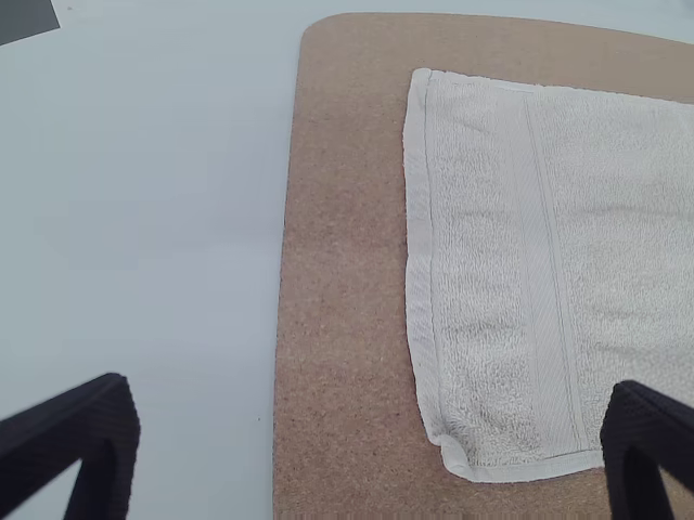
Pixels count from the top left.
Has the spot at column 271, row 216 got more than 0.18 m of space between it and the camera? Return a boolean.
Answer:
true
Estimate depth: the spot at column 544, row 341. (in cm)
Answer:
I'd say 30.1 cm.
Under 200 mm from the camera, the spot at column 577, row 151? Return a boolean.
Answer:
false
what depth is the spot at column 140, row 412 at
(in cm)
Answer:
Around 28.1 cm.
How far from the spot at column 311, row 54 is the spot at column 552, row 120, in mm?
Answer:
About 178 mm.
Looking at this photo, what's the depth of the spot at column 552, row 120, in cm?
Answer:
About 37.8 cm from the camera.
